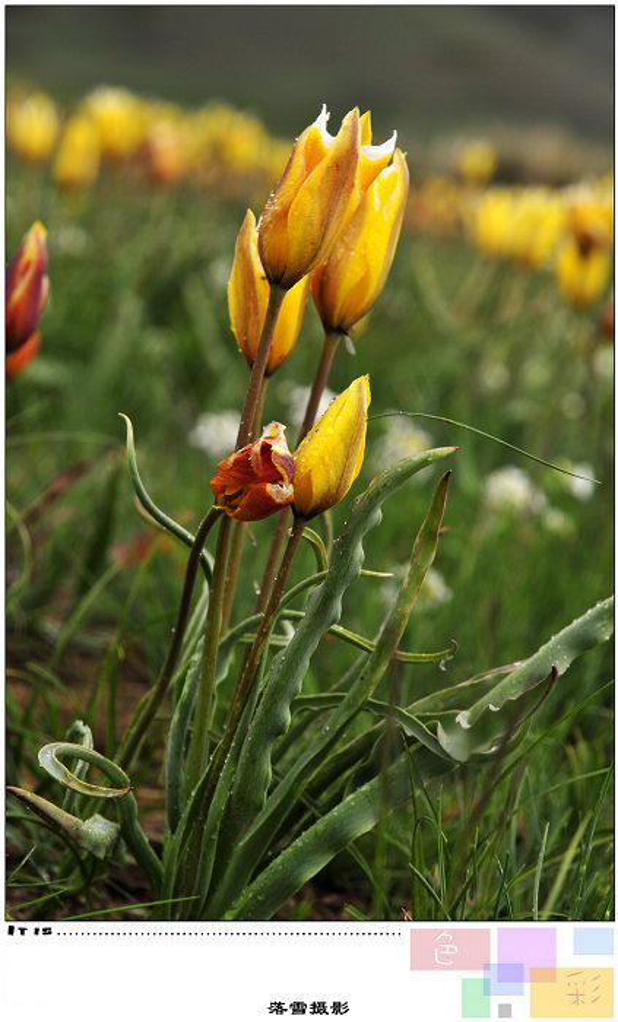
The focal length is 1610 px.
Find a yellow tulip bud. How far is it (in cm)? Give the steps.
Location: (363, 251)
Edge pixels: (327, 329), (402, 154)
Apparent span = √((402 − 327)² + (329 − 154)²) = 190 px
Real span ≈ 4.9 cm
Depth = focal length × real span / apparent span = 1610 × 4.9 / 190 = 41.5 cm
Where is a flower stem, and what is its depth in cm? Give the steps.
Location: (241, 700)
Edge pixels: (186, 889), (300, 519)
Apparent span = √((300 − 186)² + (889 − 519)²) = 387 px
Real span ≈ 10.2 cm
Depth = focal length × real span / apparent span = 1610 × 10.2 / 387 = 42.4 cm
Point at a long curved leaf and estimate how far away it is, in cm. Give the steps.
Location: (322, 844)
Edge pixels: (225, 919), (408, 770)
Apparent span = √((408 − 225)² + (919 − 770)²) = 236 px
Real span ≈ 6.3 cm
Depth = focal length × real span / apparent span = 1610 × 6.3 / 236 = 43.0 cm
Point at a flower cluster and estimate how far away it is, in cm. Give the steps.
Location: (342, 283)
Edge pixels: (272, 511), (351, 111)
Apparent span = √((351 − 272)² + (511 − 111)²) = 408 px
Real span ≈ 10.0 cm
Depth = focal length × real span / apparent span = 1610 × 10.0 / 408 = 39.5 cm
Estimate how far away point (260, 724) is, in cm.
41.5
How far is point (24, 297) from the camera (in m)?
0.541
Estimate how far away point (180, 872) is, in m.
0.450
